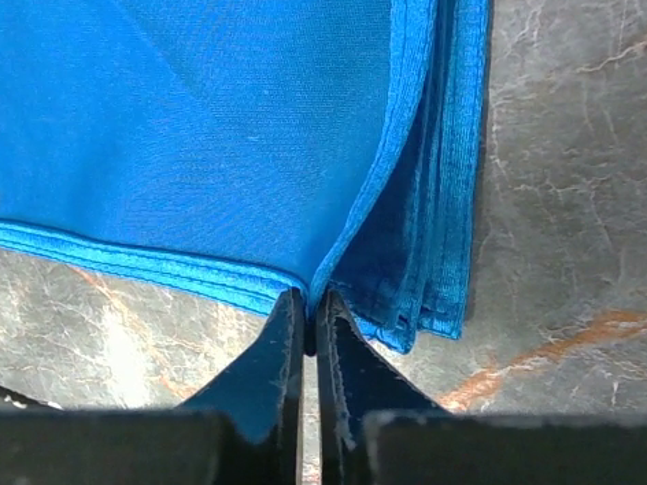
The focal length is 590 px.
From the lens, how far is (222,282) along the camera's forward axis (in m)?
0.178

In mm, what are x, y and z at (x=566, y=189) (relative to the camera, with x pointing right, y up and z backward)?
(51, 11, -123)

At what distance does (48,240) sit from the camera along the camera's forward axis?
8.13 inches

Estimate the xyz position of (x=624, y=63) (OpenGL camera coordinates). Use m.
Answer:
(0.055, 0.033, -0.109)

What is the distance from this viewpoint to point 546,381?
146mm

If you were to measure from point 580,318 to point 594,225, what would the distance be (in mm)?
24

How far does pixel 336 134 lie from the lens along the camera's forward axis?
0.459ft

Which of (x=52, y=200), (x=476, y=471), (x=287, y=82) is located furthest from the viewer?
(x=52, y=200)

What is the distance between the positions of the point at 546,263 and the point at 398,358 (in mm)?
51

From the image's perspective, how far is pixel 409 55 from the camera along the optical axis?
0.392 ft

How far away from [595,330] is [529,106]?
2.12 inches

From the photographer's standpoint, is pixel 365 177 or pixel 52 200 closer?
pixel 365 177

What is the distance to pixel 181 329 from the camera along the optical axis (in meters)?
0.202

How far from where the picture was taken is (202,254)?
0.177 metres

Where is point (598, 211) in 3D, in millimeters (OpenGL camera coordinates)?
(57, 6, -123)

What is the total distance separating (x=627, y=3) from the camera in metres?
0.104

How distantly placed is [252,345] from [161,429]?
7.2 cm

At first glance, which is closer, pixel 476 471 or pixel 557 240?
pixel 476 471

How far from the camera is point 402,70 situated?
0.122 meters

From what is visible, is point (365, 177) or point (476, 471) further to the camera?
point (365, 177)

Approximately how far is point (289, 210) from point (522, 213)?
0.059m

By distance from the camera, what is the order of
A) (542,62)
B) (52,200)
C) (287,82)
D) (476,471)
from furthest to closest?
(52,200), (287,82), (542,62), (476,471)
